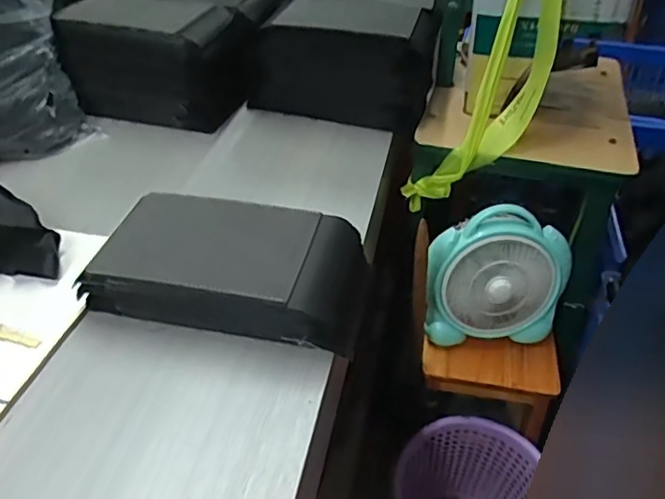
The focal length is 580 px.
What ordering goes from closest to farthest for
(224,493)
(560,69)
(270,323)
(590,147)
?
1. (224,493)
2. (270,323)
3. (590,147)
4. (560,69)

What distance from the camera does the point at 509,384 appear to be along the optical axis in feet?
3.063

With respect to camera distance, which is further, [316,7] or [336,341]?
[316,7]

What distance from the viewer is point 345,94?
910 millimetres

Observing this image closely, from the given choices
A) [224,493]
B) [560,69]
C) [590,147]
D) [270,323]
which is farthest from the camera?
[560,69]

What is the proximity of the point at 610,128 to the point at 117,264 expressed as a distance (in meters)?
0.791

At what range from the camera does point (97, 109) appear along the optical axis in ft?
3.191

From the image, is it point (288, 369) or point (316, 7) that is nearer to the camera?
point (288, 369)

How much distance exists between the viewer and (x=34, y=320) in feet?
2.030

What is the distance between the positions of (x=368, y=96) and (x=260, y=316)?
1.499 feet

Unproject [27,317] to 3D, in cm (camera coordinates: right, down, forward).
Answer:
(-32.7, 7.3, 62.3)

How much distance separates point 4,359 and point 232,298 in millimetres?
239

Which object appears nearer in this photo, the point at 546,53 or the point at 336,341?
the point at 336,341

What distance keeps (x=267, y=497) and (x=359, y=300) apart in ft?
0.693

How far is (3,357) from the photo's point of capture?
58.3 centimetres

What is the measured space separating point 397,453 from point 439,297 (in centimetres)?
32.1

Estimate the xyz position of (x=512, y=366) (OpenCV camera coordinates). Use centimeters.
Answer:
(30.1, 19.4, 96.7)

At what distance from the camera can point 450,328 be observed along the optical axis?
3.192 feet

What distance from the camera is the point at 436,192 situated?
36.99 inches

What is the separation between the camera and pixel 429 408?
1049 millimetres

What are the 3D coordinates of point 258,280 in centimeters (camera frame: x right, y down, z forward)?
(-7.3, 3.1, 57.0)

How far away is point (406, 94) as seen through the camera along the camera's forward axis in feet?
2.867

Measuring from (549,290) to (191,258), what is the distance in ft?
2.048
